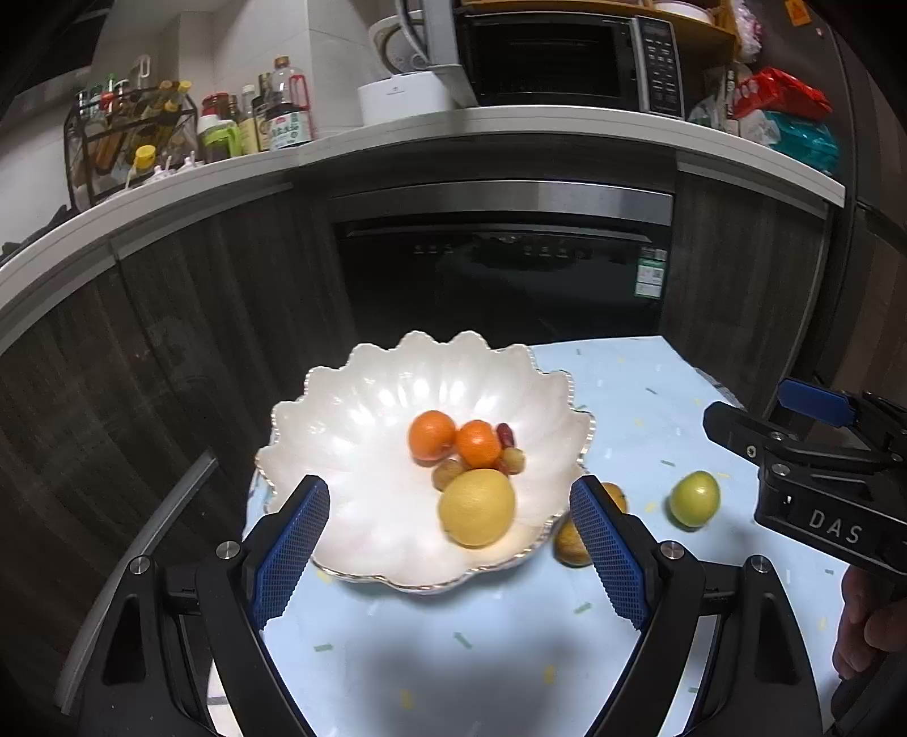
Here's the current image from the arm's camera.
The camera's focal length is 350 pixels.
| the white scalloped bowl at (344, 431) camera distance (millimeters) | 346 |
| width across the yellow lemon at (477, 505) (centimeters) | 5.5 |
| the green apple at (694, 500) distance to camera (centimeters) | 21.9 |
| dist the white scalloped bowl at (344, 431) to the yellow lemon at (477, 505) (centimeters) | 17.6 |
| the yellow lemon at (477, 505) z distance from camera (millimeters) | 229 |
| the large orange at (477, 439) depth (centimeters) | 29.0 |
